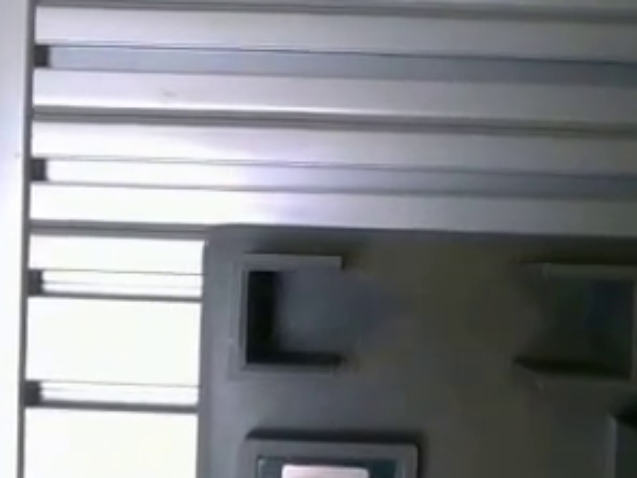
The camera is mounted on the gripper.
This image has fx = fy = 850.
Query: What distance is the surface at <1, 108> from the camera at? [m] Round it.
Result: 0.30 meters
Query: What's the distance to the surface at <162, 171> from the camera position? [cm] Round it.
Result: 30 centimeters
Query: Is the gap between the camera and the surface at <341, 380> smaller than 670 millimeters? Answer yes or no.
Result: Yes
